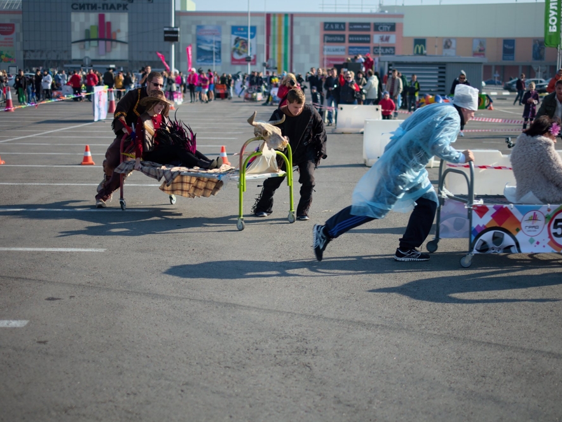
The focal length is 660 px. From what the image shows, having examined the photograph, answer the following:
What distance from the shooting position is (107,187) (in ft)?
29.9

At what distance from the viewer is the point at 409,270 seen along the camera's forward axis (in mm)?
6336

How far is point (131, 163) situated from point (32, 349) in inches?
181

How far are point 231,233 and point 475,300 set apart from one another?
3231 mm

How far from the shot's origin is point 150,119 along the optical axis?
352 inches

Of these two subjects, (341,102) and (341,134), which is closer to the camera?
(341,134)

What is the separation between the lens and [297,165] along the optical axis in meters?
8.47

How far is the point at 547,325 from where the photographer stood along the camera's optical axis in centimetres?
491

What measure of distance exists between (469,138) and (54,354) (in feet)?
57.0

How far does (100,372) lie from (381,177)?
337 centimetres

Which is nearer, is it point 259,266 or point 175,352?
point 175,352

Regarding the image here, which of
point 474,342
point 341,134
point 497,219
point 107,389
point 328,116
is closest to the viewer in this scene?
point 107,389

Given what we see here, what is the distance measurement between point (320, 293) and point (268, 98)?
34.2m

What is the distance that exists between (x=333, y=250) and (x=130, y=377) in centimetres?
344

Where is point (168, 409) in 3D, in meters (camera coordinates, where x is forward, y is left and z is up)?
(3.63, 0.62, -1.09)

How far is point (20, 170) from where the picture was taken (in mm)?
12419

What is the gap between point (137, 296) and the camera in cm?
550

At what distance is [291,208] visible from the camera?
821 cm

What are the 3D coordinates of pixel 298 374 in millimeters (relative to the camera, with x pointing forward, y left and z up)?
(4073, -109, -1013)

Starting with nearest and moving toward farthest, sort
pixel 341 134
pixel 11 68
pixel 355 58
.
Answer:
pixel 341 134 → pixel 355 58 → pixel 11 68

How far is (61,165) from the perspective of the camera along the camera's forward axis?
43.3 feet

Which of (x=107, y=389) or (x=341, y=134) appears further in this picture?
(x=341, y=134)

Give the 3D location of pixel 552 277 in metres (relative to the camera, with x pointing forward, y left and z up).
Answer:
(6.11, -2.54, -0.62)
